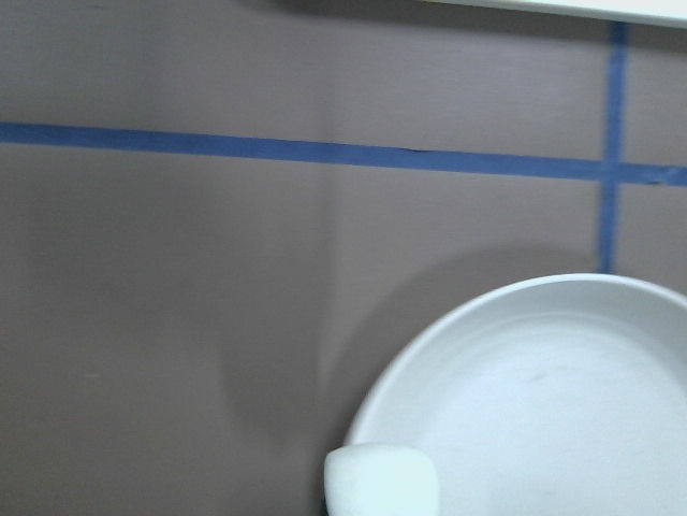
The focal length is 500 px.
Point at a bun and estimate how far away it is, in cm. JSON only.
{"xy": [381, 481], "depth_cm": 14.1}
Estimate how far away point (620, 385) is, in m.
0.236
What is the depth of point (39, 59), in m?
0.228
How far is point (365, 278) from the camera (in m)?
0.231
